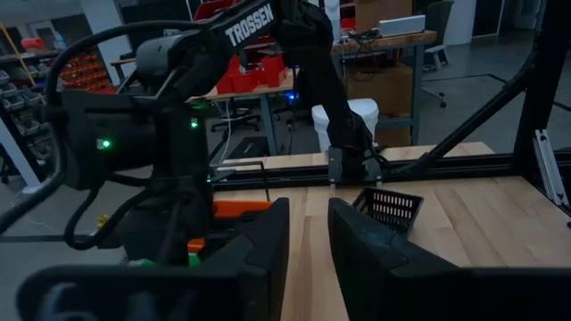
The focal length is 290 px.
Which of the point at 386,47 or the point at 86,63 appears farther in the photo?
the point at 86,63

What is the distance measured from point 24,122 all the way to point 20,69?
2.033 ft

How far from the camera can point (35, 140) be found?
3.508 metres

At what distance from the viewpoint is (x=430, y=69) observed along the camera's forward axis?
349.6 cm

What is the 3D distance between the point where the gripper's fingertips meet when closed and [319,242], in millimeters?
457

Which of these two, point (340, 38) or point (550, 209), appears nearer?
point (550, 209)

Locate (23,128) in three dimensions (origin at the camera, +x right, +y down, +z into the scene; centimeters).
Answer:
(-313.3, -41.0, 339.4)

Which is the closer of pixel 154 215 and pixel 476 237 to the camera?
pixel 154 215

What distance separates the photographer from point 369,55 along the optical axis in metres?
2.324

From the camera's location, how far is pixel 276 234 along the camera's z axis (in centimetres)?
7.5

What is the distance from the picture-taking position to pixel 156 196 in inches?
10.35

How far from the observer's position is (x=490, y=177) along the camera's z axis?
0.648 meters

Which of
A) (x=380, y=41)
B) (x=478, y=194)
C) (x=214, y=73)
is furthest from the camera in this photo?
(x=380, y=41)

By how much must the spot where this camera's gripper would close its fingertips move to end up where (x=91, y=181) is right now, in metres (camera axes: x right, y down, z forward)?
(-0.164, -0.005, 0.116)

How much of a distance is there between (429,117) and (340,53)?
1.635 meters

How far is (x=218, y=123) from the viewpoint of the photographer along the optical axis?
3.979 metres

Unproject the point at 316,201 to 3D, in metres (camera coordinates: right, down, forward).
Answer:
(0.066, 0.087, 0.665)

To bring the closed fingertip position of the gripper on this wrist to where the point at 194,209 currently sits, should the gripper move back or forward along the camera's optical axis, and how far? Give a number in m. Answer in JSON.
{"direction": "forward", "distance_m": 0.153}

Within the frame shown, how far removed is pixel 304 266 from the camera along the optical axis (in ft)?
1.623

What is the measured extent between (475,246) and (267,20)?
484 mm

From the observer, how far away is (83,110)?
0.219 meters

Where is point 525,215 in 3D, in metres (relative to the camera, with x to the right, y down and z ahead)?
(0.442, 0.097, 0.531)

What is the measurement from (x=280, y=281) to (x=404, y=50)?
2553 millimetres

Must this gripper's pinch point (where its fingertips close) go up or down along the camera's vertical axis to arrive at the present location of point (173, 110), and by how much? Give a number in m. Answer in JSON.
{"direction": "up", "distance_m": 0.068}

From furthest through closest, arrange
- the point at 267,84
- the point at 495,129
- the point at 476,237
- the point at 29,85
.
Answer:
the point at 29,85
the point at 495,129
the point at 267,84
the point at 476,237

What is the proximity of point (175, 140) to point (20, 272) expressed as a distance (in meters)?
2.402

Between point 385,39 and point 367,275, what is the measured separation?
227.1cm
